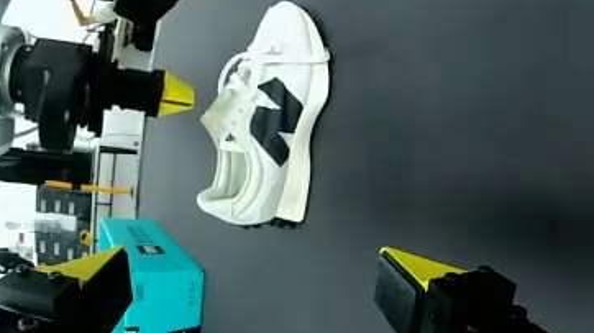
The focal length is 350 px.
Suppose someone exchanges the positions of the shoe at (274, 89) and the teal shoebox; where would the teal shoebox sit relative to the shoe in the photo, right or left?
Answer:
Right
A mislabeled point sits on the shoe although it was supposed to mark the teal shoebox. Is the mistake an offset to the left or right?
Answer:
Right
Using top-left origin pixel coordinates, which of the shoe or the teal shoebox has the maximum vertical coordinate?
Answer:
The teal shoebox
